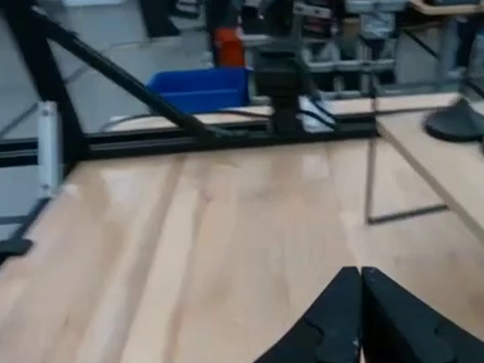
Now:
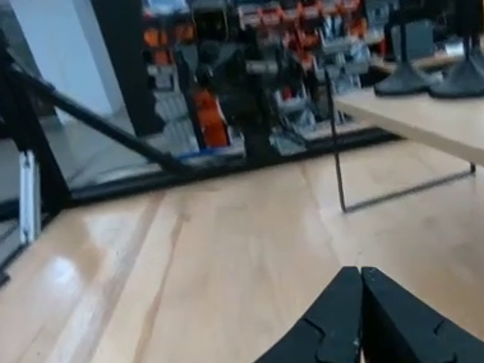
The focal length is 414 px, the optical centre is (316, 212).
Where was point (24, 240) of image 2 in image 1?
[44, 196]
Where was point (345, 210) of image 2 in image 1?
[368, 221]
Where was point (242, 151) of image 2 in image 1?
[267, 118]
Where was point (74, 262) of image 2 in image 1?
[97, 234]
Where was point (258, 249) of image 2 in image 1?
[279, 256]
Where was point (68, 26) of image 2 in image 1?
out of view
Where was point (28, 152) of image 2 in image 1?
[49, 103]
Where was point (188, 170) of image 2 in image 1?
[209, 136]
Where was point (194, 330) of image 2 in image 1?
[216, 347]
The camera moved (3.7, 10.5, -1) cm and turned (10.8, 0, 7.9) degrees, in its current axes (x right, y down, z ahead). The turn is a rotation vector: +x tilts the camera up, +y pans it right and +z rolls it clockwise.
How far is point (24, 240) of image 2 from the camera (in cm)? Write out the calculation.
Same point in image 1: (44, 196)
Lens distortion: small
Corrected for the turn = (44, 196) rotated by (-10.8, 0, -7.9) degrees = (45, 313)
Disparity in y = 313 − 240 = 73 px
Pixels from centre = 313 − 212 = 101 px
Depth = (focal length × move down − pixels from centre × move ahead) / disparity = (414 × 10.5 − 101 × (-1)) / 73 = (4347 − (-101)) / 73 = 4448 / 73 = 60.9 cm
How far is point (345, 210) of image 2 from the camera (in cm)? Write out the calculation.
Same point in image 1: (368, 221)
Lens distortion: small
Corrected for the turn = (368, 221) rotated by (-10.8, 0, -7.9) degrees = (375, 293)
Disparity in y = 293 − 210 = 83 px
Pixels from centre = 293 − 212 = 81 px
Depth = (focal length × move down − pixels from centre × move ahead) / disparity = (414 × 10.5 − 81 × (-1)) / 83 = (4347 − (-81)) / 83 = 4428 / 83 = 53.3 cm
